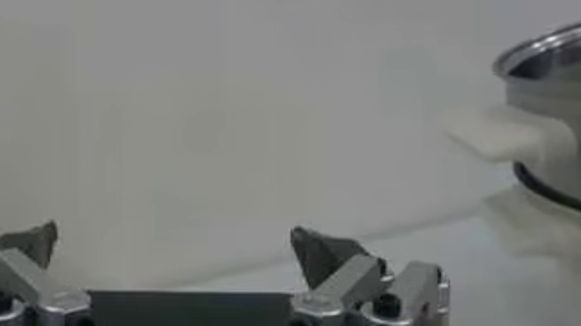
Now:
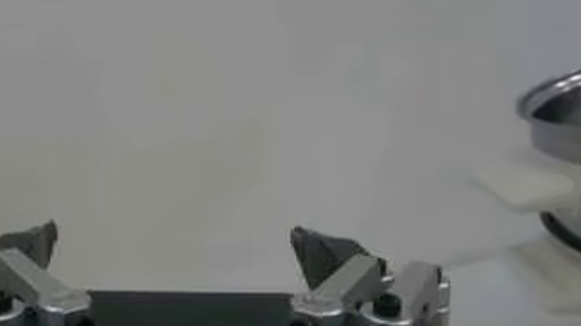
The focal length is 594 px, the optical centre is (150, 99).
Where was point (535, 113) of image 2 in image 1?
[511, 72]
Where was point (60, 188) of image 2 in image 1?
[58, 153]
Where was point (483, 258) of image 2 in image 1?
[465, 215]
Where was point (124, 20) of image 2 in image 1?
out of view
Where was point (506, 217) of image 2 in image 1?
[488, 175]
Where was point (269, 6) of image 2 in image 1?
out of view
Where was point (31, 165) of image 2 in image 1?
[29, 131]
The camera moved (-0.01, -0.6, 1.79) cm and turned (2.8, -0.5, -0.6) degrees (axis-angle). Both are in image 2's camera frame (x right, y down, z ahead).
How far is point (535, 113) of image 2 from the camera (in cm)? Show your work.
Same point in image 1: (511, 72)
Lens distortion: small
With the camera's turn undone = (511, 72) rotated by (-2.8, 0.5, 0.6) degrees = (518, 105)
Parallax in x = 518 - 535 = -17 px
Pixels from centre = 518 - 150 = 368 px
Depth = (focal length · move right - pixels from centre · move ahead) / parallax = (594 · (-0.01) - 368 · 1.79) / (-17) = (-5.94 - 658.72) / (-17) = -664.66 / (-17) = 39.1 cm
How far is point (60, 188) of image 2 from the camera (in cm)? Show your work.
Same point in image 1: (58, 153)
Lens distortion: small
With the camera's turn undone = (58, 153) rotated by (-2.8, 0.5, 0.6) degrees = (62, 181)
Parallax in y = 181 - 188 = -7 px, too small to triangulate
Depth by eye ≈ 69.3 cm
